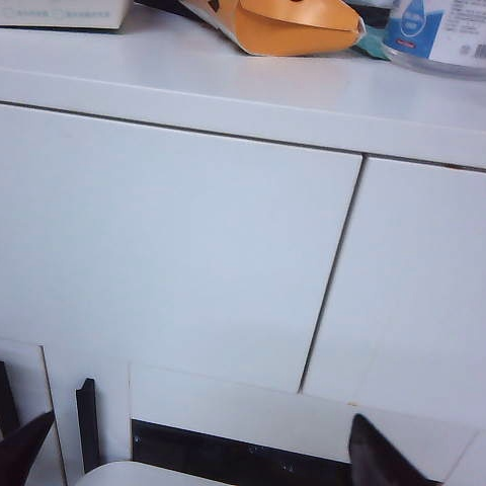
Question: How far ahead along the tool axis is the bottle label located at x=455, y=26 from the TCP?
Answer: roughly 24.1 centimeters

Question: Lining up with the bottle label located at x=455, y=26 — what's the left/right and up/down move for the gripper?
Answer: 14.8 centimeters to the right; 4.7 centimeters up

